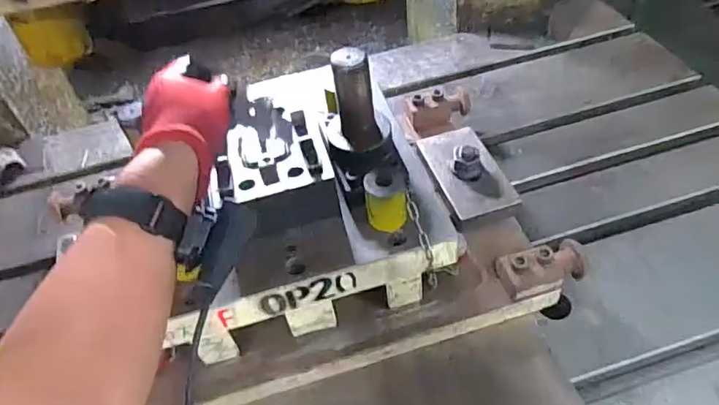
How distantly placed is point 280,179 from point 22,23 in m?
0.27

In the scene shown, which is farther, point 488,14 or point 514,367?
point 488,14

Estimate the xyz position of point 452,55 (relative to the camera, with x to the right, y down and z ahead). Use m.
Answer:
(0.180, -0.283, 1.026)

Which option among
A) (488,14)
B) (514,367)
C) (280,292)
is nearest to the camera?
(280,292)

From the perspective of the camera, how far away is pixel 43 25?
13.62 inches

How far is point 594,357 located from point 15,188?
3.114ft

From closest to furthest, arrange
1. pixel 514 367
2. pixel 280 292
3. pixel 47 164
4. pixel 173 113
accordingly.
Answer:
pixel 173 113
pixel 280 292
pixel 514 367
pixel 47 164

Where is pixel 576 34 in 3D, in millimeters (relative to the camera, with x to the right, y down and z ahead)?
(446, -345, 1095)

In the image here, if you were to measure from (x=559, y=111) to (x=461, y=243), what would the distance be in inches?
14.83

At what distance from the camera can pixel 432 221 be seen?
55.4 centimetres

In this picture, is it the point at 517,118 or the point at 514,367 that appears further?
the point at 517,118

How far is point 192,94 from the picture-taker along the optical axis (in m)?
0.43

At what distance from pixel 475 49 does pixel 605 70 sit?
0.24 m

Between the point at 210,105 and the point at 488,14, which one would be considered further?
the point at 488,14

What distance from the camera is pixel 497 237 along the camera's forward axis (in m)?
0.67

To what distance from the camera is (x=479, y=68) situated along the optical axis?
1.00 m

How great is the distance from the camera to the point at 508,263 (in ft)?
1.95

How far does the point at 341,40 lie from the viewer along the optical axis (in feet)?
5.78

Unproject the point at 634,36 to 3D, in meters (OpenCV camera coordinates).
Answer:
(0.548, -0.330, 1.059)

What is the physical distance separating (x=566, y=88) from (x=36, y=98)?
1042 millimetres

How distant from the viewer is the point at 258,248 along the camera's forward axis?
53.7 centimetres

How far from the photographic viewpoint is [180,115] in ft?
1.40

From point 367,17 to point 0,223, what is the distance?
124.5 centimetres
